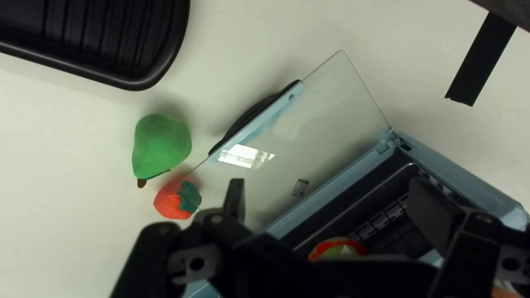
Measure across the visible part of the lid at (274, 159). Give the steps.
Actual span: about 26.5 cm
Edge pixels: (212, 207), (367, 90)
Span in pixels = sqrt((367 - 212)^2 + (207 - 90)^2) = 194 px
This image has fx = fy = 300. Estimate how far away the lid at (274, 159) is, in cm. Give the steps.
Distance from the camera = focal length * actual span / span in pixels = 300 * 26.5 / 194 = 41.0 cm
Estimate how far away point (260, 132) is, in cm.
39.8
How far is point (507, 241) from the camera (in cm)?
11.0
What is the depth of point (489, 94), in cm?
42.7
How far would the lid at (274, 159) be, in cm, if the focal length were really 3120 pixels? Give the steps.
Distance from the camera = focal length * actual span / span in pixels = 3120 * 26.5 / 194 = 426.2 cm
